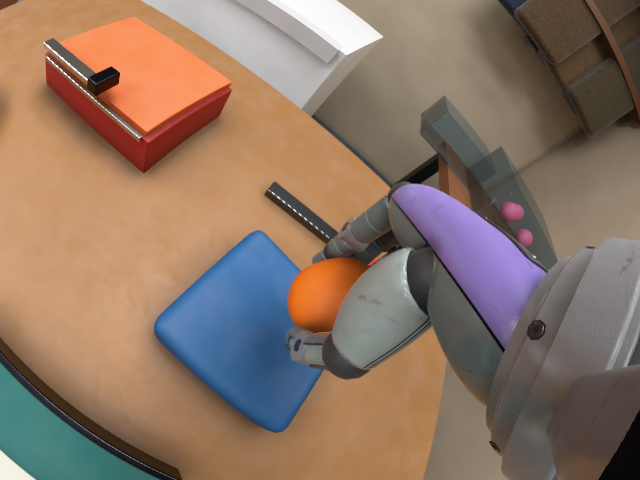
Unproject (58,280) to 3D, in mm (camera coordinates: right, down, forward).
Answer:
(-243, 38, 175)

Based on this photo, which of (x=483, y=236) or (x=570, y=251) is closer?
(x=483, y=236)

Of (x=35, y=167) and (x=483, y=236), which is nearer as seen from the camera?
(x=483, y=236)

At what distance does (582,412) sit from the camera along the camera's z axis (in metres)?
0.015

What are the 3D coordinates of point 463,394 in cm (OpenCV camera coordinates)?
(68.1, 73.4, 105.6)

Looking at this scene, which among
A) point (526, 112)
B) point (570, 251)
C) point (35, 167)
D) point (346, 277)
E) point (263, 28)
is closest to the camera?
point (346, 277)

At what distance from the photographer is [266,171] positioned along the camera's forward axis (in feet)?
1.255

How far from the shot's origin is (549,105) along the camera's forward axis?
1222 mm

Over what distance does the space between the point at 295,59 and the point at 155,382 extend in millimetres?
724

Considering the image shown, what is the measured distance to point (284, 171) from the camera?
40.3 cm

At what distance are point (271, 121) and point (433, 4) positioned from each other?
5.063 feet

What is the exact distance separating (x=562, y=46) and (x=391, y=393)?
1654mm

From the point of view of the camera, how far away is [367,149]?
2.004 m

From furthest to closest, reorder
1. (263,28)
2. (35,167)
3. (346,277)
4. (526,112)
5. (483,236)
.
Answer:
(526,112) → (263,28) → (35,167) → (346,277) → (483,236)

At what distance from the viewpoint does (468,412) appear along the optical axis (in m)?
0.966

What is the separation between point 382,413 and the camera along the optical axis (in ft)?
1.057

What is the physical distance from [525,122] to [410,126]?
83.1 centimetres

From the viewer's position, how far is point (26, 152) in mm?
178

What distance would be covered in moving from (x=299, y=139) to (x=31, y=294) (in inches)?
17.40

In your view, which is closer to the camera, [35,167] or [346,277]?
[346,277]

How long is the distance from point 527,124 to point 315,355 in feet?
6.752

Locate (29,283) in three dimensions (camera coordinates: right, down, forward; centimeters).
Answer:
(-26.9, 4.0, 15.3)

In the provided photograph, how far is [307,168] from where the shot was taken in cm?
43.6
